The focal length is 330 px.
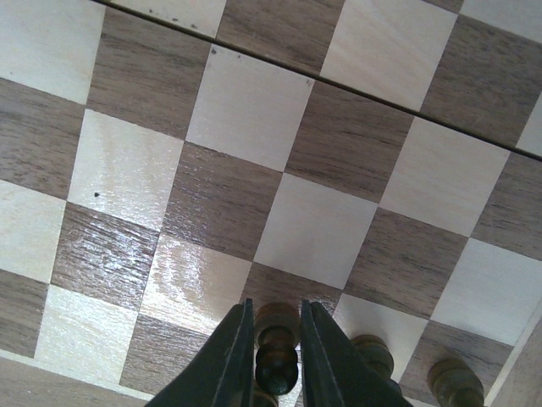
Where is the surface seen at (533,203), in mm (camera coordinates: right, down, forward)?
(80, 0, 99)

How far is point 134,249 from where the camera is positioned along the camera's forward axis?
10.5 cm

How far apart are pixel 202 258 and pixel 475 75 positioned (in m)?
0.10

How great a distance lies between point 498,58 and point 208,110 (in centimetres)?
8.2

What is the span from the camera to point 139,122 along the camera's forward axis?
97mm

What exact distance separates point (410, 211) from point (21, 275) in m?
0.13

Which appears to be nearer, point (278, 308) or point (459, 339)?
point (278, 308)

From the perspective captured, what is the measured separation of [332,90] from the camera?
94 mm

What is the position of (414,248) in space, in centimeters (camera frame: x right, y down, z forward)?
(4.6, 1.4, 10.3)

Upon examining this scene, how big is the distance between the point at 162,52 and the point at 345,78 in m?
0.05

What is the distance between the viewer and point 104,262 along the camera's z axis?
10.6 cm

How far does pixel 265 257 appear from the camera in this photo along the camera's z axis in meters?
0.10

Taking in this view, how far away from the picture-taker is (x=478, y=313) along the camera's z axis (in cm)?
10.7

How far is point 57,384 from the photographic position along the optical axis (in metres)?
0.12

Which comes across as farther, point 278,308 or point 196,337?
point 196,337

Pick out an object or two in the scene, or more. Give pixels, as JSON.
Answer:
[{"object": "dark brown pawn", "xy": [279, 356]}]

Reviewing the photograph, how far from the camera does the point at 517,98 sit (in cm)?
9.3
